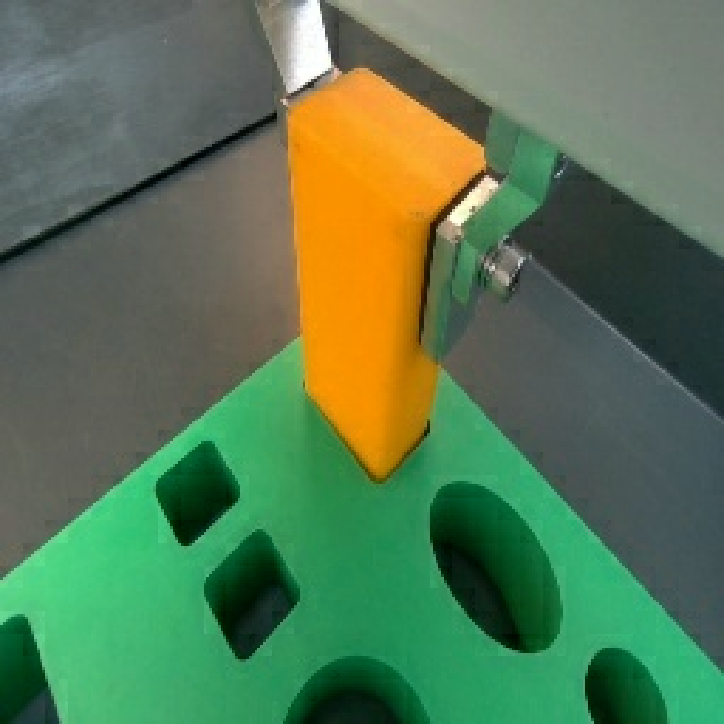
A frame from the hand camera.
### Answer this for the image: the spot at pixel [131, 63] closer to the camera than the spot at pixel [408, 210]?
No

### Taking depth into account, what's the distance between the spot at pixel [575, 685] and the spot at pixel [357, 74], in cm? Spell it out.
Seventeen centimetres

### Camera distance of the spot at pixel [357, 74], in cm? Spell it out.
Thirteen centimetres

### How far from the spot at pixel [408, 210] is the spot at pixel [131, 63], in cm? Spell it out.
Thirty-two centimetres

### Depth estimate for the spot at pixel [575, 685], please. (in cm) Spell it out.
Fifteen centimetres

